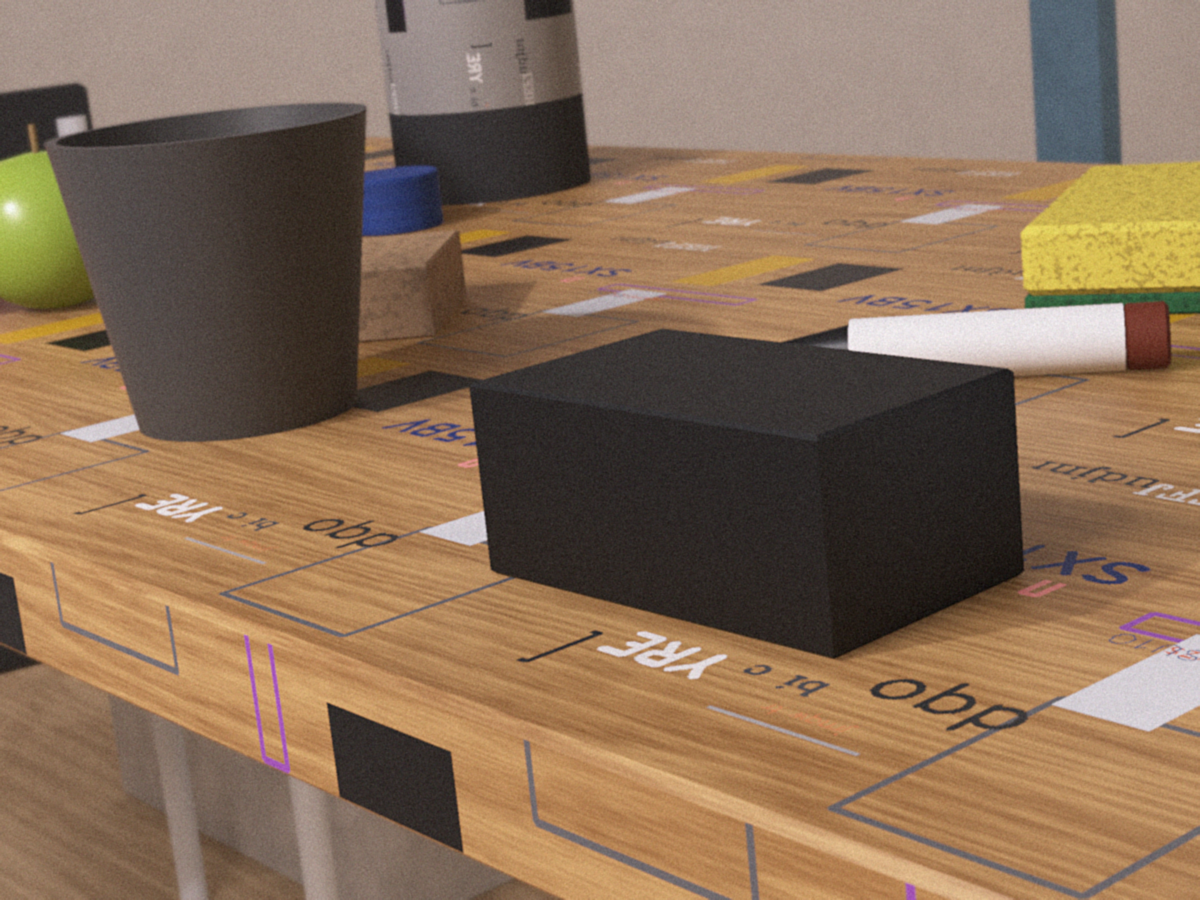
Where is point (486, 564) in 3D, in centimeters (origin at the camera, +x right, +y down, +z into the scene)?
(-2.3, 2.3, 43.1)

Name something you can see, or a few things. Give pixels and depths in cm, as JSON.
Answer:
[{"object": "marker", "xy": [1019, 338], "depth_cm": 53.1}, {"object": "box", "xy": [754, 483], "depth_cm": 36.3}]

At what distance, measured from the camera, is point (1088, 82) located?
7.252 ft

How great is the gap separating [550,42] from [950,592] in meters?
0.60

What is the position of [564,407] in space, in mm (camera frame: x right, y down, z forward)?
(-6, -8, 396)

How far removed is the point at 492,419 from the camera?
1.354ft

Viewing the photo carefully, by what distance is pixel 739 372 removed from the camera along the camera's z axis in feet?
1.31

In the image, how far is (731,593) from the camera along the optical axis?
0.37 metres

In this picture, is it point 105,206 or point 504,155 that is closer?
point 105,206

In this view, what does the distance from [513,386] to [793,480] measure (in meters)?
0.07

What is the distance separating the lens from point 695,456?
373 mm

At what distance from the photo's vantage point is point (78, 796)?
2580 millimetres

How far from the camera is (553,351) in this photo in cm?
62.5

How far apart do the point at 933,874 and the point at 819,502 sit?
0.280ft

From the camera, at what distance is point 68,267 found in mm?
761

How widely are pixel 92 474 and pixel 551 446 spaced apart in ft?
0.59

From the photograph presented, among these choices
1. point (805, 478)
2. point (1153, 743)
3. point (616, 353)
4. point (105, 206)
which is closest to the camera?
point (1153, 743)

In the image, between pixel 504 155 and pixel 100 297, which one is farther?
pixel 504 155
